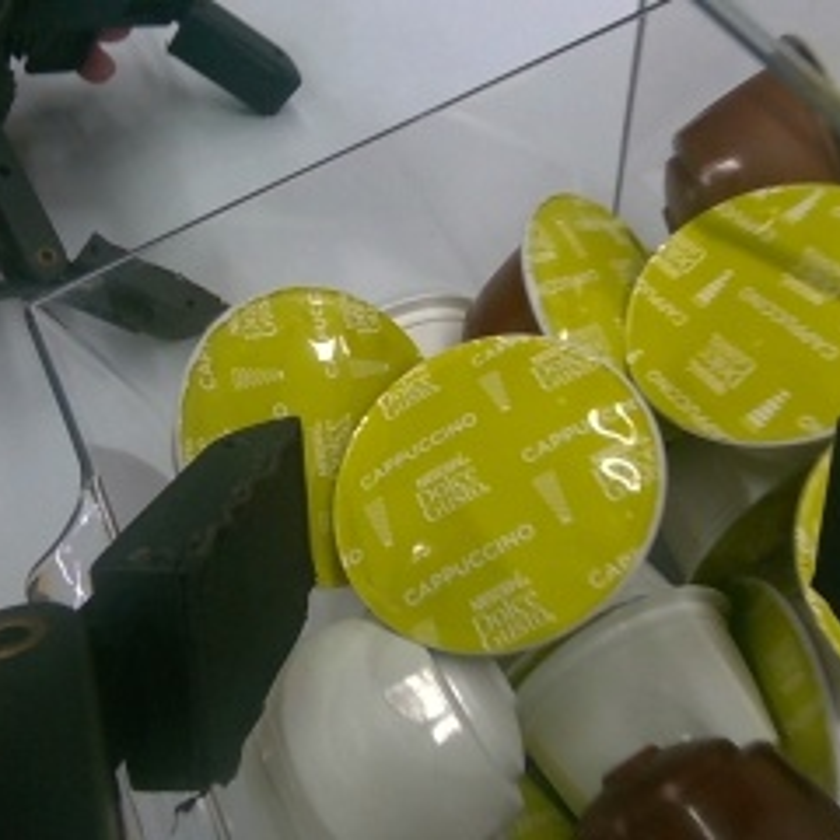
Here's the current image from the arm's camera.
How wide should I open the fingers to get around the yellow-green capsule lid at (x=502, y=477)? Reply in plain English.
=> 0.052m
